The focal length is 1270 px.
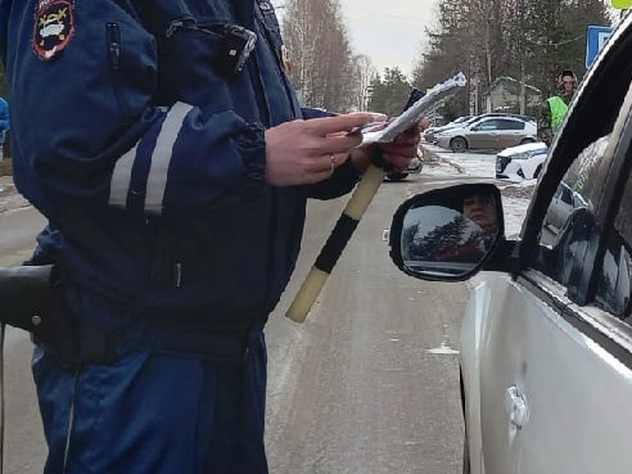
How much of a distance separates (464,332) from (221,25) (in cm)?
129

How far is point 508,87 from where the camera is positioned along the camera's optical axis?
73297mm

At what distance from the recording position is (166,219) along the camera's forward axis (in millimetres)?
2259

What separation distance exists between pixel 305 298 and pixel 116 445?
1.84 ft

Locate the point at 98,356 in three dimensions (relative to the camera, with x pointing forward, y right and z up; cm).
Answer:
(229, -36, -20)

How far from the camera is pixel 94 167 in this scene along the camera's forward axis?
216cm

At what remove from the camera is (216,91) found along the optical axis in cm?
236

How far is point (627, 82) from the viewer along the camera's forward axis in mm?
2383

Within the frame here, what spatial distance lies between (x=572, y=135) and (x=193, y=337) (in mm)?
864

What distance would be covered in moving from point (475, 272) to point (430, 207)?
0.16m

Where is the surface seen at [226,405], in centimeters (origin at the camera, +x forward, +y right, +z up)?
(243, -16, -31)

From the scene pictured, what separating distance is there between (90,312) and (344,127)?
21.3 inches

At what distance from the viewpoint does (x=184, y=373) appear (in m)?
2.31

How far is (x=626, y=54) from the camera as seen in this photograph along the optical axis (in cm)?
244

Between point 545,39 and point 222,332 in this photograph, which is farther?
point 545,39

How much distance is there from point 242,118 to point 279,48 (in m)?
0.56

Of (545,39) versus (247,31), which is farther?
(545,39)

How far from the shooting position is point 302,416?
587cm

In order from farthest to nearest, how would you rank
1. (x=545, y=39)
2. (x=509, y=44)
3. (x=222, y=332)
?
1. (x=509, y=44)
2. (x=545, y=39)
3. (x=222, y=332)

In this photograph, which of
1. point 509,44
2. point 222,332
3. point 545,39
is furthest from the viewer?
point 509,44

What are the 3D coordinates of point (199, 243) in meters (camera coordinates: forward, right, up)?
(2.30, -0.20, -0.01)

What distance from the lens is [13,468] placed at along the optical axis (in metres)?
5.32
